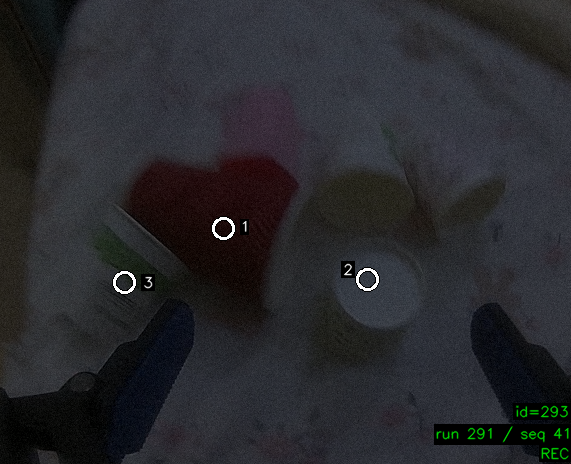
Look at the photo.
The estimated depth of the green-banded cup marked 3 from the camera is 0.23 m.
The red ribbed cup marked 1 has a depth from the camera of 0.22 m.
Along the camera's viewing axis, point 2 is 0.21 m out.
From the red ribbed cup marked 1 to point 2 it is 0.09 m.
